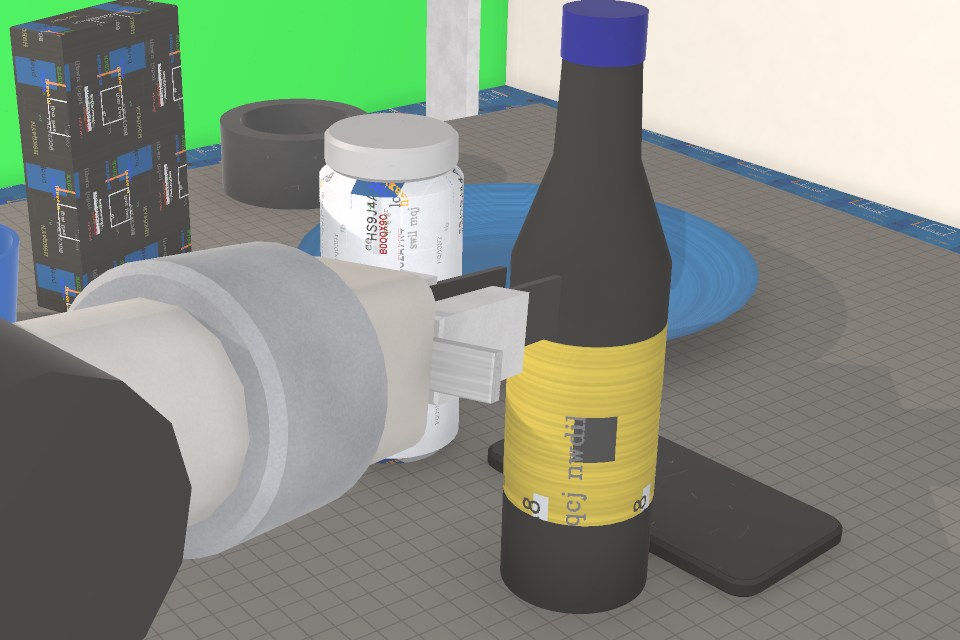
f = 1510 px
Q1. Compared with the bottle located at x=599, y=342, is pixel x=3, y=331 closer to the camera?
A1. Yes.

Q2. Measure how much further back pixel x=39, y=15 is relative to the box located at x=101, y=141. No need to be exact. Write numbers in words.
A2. Two hundred sixty-three centimetres.

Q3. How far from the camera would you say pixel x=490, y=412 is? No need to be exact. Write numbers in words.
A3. Seventy-four centimetres.

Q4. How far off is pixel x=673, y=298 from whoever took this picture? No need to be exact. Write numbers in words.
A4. Eighty-seven centimetres.

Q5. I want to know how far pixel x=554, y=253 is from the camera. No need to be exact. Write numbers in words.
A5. Fifty-four centimetres.

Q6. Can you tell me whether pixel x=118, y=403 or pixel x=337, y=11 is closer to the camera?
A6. Pixel x=118, y=403.

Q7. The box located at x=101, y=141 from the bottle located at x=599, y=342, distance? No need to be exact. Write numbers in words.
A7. Thirty-eight centimetres.

